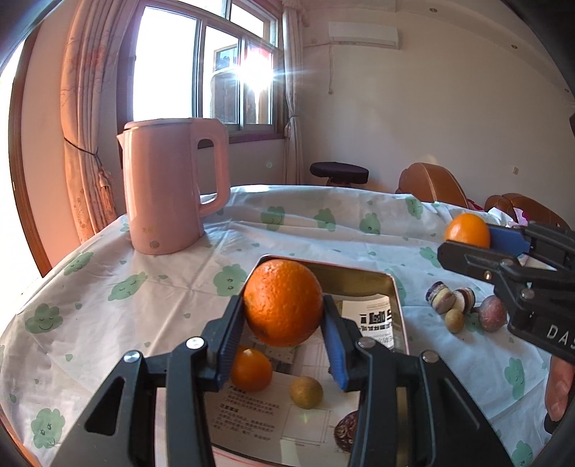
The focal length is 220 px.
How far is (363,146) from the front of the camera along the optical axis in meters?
2.175

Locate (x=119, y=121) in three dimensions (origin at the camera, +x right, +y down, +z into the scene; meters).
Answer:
(-0.732, -0.564, 0.667)

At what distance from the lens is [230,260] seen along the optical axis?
311mm

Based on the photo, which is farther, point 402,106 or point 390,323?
point 402,106

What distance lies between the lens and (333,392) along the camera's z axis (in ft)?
0.483

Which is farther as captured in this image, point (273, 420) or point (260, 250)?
point (260, 250)

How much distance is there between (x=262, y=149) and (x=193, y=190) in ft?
5.673

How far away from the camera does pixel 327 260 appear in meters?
0.315

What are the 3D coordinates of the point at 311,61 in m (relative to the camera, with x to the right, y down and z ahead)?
(0.350, -2.161, 1.888)

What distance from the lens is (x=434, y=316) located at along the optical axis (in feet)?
0.696

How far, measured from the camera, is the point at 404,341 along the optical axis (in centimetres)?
14.3

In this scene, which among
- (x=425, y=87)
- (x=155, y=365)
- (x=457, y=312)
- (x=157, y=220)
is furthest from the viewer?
(x=425, y=87)

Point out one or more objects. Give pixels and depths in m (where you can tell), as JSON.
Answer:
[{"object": "cloth-covered table", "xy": [144, 295], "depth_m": 0.235}, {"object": "small yellow-green fruit", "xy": [306, 392], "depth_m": 0.130}, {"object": "rectangular metal tin", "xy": [394, 287], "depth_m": 0.201}, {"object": "pink kettle", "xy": [169, 187], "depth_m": 0.295}, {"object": "dark patterned fruit", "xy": [346, 433]}]

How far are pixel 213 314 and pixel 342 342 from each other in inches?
6.98

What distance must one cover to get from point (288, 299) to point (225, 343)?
1.35 inches

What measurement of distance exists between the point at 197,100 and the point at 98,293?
1.369m

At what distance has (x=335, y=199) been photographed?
42.2cm

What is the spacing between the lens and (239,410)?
13.2 cm
